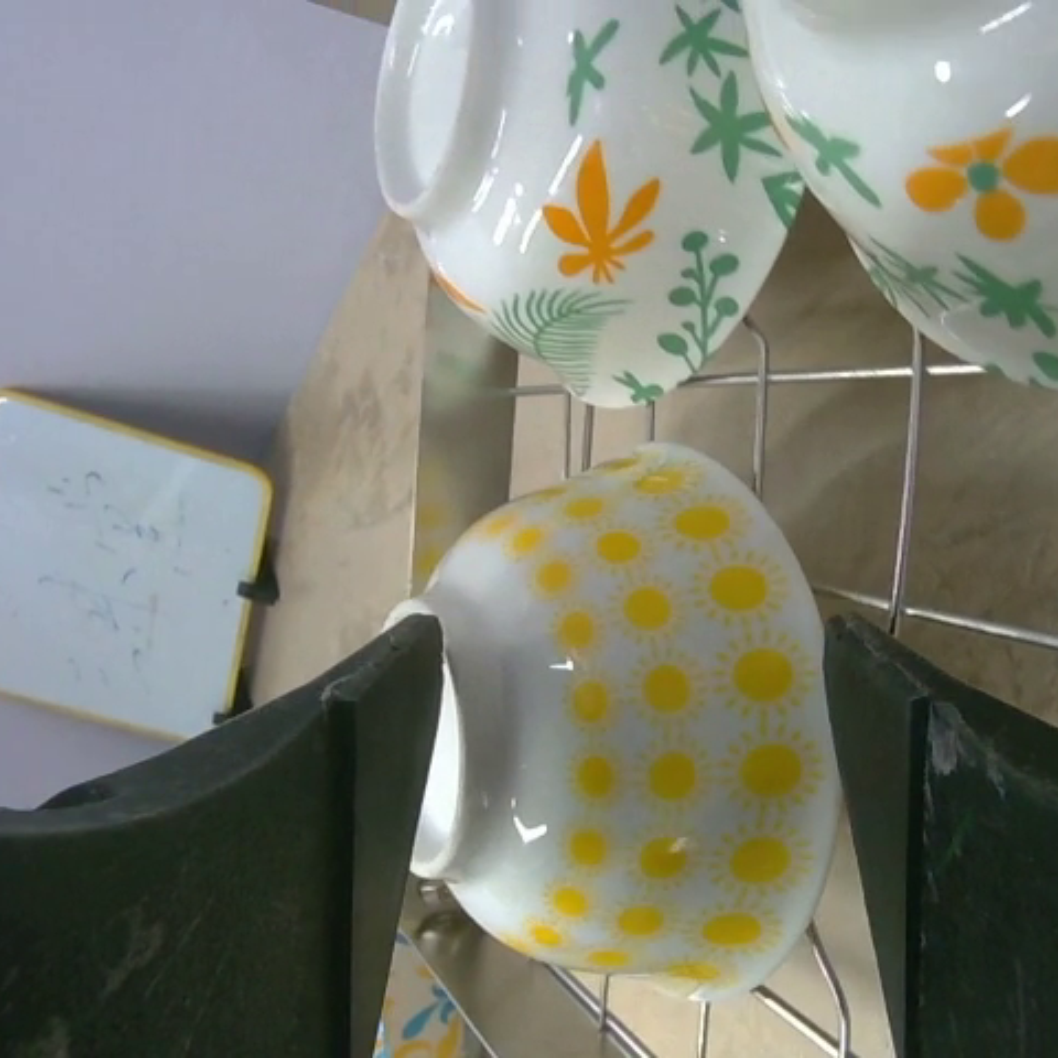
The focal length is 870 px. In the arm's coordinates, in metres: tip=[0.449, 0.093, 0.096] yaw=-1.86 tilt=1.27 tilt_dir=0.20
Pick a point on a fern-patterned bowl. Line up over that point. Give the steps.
Fern-patterned bowl: pixel (596, 186)
Spot straight below the gripper: (631, 632)
Error right in the image ≈ -0.002 m
Error up in the image ≈ 0.082 m
Image right, in the arm's axes = (cos(yaw), sin(yaw)) = (cos(-1.86), sin(-1.86)) = (-0.285, -0.958)
Image up, in the arm's axes = (-sin(yaw), cos(yaw)) = (0.958, -0.285)
Move = error right × image right + error up × image up = -0.002 × (-0.285, -0.958) + 0.082 × (0.958, -0.285) = (0.079, -0.021) m
Goal = tip + move = (0.449, 0.093) + (0.079, -0.021) = (0.528, 0.072) m
Distance to move = √(0.079² + (-0.021)²) = 0.082 m
Lined up already (within 0.02 m)? 0.082 ≥ 0.02, so no
